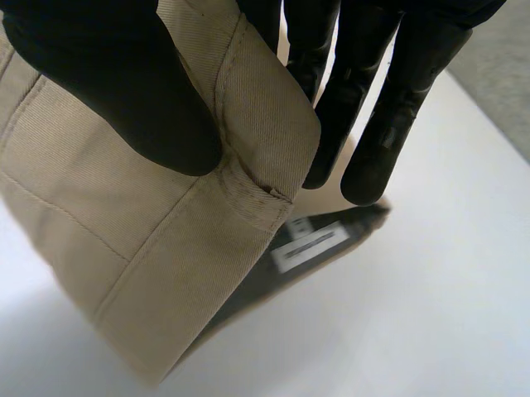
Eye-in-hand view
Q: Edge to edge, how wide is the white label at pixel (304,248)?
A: That'd be about 17mm.
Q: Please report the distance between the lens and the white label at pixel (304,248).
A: I'd say 246mm.
